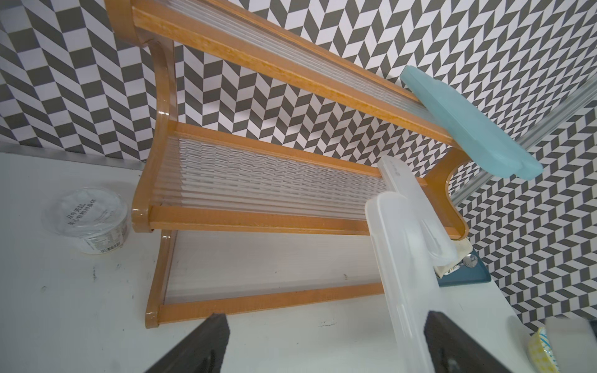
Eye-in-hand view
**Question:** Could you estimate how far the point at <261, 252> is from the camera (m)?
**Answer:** 0.366

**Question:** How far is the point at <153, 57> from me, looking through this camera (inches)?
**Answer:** 7.2

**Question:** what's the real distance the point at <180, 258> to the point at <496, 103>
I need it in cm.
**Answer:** 72.9

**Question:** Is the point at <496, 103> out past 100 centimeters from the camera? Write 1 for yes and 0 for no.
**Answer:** 0

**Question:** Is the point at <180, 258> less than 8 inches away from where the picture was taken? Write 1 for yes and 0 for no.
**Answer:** 0

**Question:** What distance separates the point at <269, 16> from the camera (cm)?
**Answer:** 28.7

